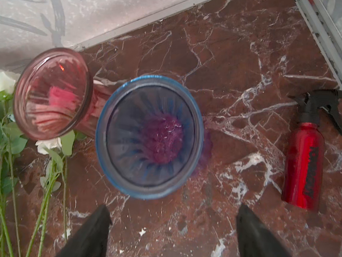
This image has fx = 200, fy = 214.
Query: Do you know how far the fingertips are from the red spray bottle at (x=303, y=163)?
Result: about 28.6 centimetres
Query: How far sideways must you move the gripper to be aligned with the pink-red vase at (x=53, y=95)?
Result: left 14.2 centimetres
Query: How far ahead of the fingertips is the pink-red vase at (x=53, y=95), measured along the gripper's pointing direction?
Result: about 16.4 centimetres
